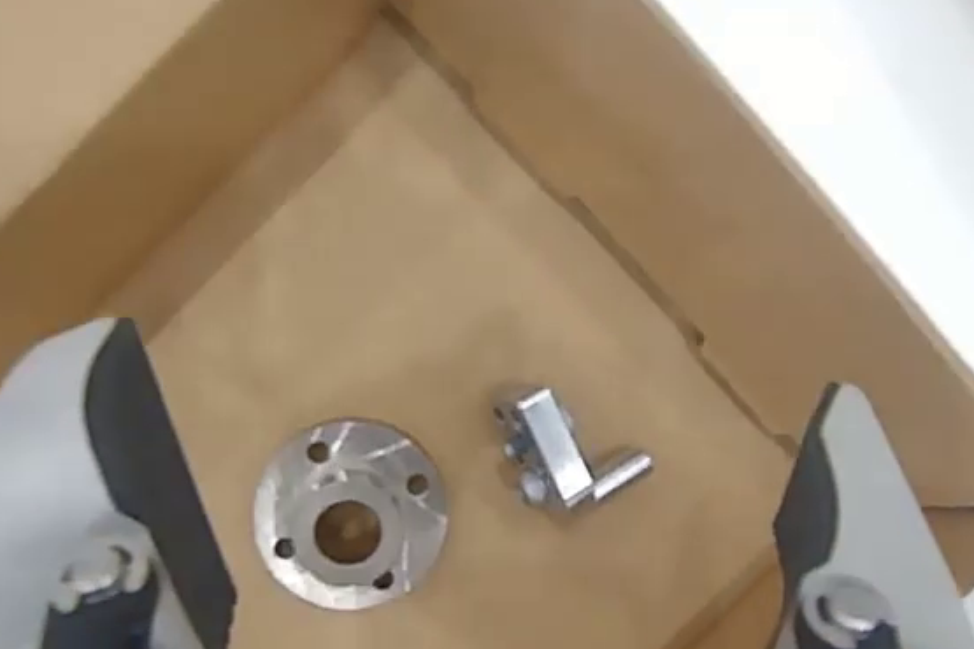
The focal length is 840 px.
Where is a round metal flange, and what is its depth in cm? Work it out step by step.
Position in the image: (353, 525)
Edges: (253, 514), (446, 514)
Size in the image = 446 − 253 = 193 px
Physical size ≈ 5.6 cm
Distance from the camera = focal length × physical size ÷ size in the image = 840 × 5.6 ÷ 193 = 24.4 cm
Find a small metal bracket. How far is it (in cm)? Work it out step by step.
Position in the image: (541, 428)
Edges: (494, 415), (612, 494)
Size in the image = √((612 − 494)² + (494 − 415)²) = 142 px
Physical size ≈ 4.2 cm
Distance from the camera = focal length × physical size ÷ size in the image = 840 × 4.2 ÷ 142 = 24.8 cm
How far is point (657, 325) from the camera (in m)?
0.251
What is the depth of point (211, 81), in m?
0.187
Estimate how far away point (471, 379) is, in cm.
24.7
